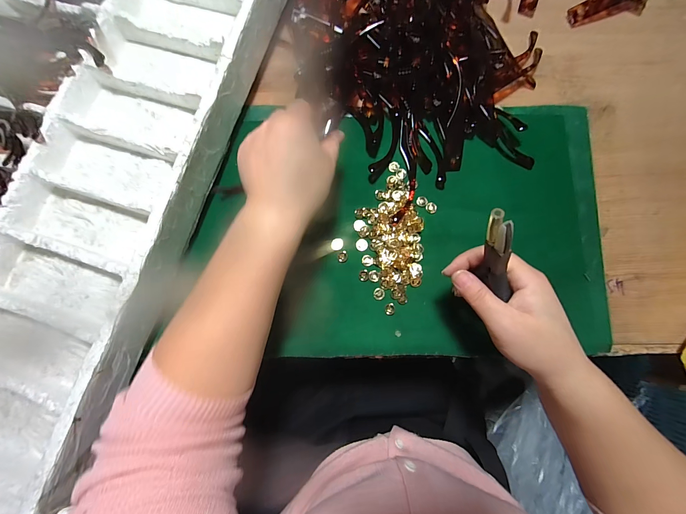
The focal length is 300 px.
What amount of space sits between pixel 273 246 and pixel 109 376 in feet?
0.682

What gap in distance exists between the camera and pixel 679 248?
322 mm

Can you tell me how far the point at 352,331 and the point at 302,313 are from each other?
0.184ft

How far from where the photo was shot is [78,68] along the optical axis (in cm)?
33.2

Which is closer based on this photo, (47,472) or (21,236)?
(47,472)

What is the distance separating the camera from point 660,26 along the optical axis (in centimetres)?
37.6

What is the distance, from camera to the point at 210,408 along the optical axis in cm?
21.7

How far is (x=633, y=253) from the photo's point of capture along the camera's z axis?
32.7cm

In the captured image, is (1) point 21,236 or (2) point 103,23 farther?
(2) point 103,23

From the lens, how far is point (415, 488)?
0.232 metres

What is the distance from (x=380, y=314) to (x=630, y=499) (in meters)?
0.233

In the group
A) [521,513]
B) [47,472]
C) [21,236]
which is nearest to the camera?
[521,513]

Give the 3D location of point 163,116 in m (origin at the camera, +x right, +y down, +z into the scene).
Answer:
(-0.213, -0.166, 0.354)

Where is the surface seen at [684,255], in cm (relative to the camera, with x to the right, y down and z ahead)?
(36.8, -0.2, 32.1)

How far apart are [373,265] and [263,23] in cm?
30.4

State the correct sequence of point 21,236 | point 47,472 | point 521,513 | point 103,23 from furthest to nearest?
point 103,23 > point 21,236 > point 47,472 > point 521,513

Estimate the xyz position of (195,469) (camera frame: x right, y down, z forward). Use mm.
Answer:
(-98, 141, 197)

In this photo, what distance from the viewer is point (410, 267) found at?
0.324 m

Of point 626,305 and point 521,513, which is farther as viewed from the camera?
point 626,305

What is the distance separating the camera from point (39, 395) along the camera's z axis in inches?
10.95

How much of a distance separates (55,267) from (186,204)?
16.7cm

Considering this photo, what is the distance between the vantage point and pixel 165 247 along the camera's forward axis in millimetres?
293

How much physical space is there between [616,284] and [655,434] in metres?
0.149
